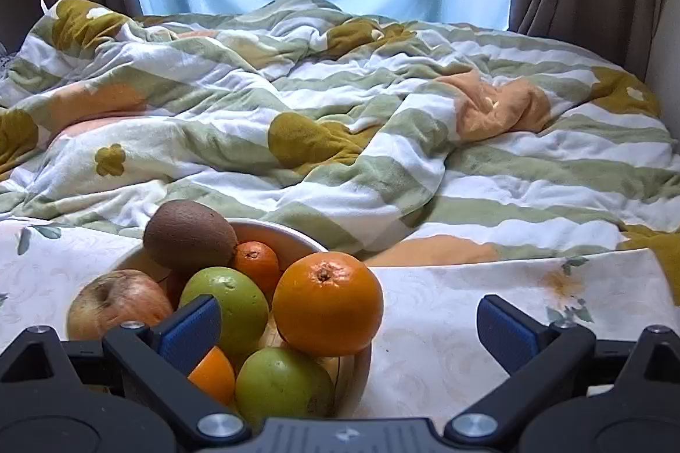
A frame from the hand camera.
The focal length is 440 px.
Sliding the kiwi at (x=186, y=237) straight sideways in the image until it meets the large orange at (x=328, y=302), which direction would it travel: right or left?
Right.
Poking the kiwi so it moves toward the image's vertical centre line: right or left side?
Left.
